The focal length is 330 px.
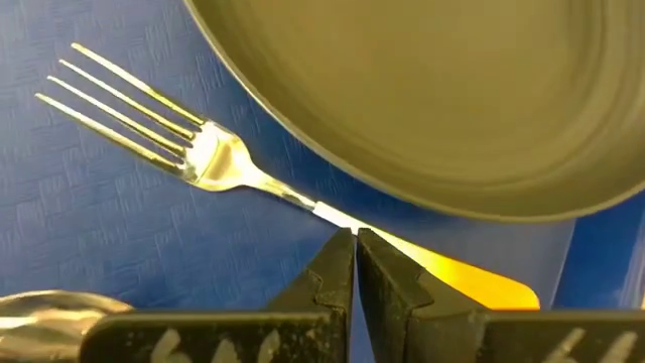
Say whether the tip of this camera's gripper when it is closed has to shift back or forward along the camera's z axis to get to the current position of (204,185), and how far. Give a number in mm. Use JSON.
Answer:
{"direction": "forward", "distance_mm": 25}

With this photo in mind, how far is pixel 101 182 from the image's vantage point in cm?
12.7

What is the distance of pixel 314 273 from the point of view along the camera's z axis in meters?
0.071

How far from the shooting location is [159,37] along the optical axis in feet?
0.455

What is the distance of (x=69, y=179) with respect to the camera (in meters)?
0.124

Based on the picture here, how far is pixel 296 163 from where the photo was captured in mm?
144

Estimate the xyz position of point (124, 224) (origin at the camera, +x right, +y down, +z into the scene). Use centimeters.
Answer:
(-7.8, 1.6, 12.6)

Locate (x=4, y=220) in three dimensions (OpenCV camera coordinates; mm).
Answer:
(-116, 13, 116)

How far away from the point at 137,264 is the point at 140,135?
0.169 ft

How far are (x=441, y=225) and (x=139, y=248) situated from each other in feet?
0.428

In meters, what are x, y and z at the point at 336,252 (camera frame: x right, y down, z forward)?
(0.003, 0.017, 0.082)

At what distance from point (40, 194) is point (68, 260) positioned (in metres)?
0.027

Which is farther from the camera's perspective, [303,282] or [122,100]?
[122,100]

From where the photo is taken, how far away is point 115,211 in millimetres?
126

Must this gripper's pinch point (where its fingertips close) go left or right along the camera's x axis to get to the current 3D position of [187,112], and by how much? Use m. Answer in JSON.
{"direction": "left", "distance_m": 0.068}

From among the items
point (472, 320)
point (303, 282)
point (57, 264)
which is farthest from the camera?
point (57, 264)

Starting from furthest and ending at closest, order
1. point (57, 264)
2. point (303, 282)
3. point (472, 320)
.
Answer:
point (57, 264) > point (303, 282) > point (472, 320)

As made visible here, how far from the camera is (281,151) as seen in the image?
0.143 m

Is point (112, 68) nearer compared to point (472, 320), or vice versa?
point (472, 320)

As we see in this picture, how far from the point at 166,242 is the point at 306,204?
0.058m

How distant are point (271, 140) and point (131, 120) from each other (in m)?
0.057

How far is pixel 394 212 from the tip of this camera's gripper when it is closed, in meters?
0.047

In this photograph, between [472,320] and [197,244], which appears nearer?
[472,320]

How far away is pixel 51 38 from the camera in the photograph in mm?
129

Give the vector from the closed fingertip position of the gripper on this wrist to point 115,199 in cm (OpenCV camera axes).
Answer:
(-9.3, -1.3, 1.8)

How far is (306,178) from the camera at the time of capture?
14.4cm
